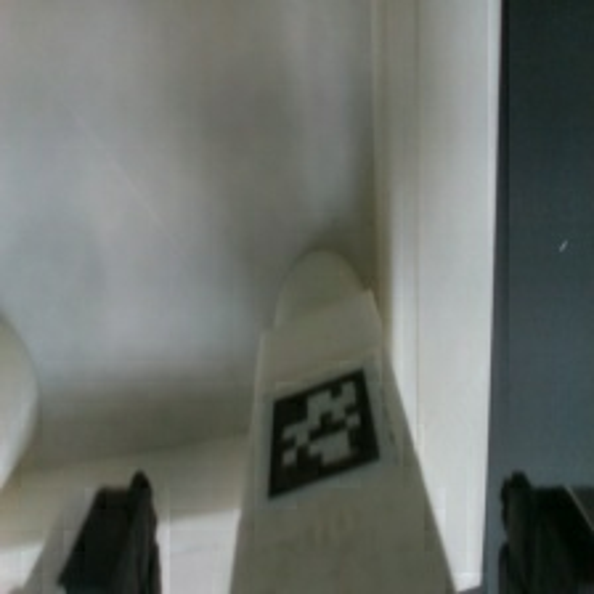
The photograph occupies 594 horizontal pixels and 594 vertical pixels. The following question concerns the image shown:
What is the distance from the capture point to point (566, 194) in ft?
0.465

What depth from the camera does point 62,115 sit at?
132 mm

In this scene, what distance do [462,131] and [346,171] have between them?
3.9 cm

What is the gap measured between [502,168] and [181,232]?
0.352 ft

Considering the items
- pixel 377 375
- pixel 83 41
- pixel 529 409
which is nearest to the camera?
pixel 377 375

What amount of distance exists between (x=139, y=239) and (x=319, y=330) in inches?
2.69

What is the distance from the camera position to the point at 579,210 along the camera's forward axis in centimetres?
14.3

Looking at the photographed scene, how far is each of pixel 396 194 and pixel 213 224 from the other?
6.1 centimetres

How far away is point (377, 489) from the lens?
0.231 feet

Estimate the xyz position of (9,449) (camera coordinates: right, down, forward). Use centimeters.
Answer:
(-9.4, 2.8, 13.5)

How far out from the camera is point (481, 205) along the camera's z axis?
0.112 metres

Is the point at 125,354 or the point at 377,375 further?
the point at 125,354

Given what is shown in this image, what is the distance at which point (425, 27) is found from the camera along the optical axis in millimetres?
104

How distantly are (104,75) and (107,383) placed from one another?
2.33 inches

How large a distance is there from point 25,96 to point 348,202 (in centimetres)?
10.3

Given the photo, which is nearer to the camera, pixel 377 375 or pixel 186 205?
pixel 377 375

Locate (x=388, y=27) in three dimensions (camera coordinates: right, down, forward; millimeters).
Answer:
(22, -37, 104)

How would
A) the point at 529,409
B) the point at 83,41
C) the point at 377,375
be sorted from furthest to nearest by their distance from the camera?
the point at 529,409, the point at 83,41, the point at 377,375

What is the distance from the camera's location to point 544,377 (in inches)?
6.04

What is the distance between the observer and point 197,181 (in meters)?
0.136

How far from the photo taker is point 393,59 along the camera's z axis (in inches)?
4.13

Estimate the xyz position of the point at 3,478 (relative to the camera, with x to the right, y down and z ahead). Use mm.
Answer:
(-95, 33, 134)

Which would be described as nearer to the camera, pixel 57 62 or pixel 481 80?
pixel 481 80
